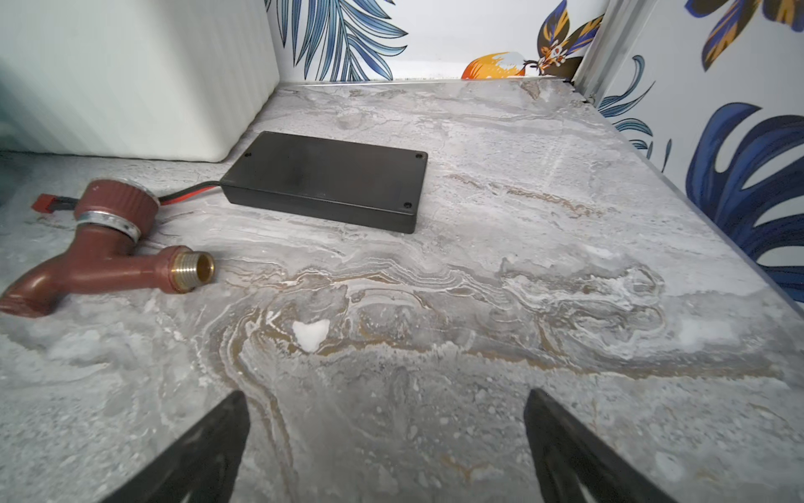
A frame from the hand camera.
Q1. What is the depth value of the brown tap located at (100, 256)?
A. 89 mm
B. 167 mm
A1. B.

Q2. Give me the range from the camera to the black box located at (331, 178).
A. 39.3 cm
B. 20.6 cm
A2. B.

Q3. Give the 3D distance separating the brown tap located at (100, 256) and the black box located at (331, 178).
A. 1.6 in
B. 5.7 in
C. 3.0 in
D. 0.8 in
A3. B.

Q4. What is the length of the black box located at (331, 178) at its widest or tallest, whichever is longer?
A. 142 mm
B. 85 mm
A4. A.

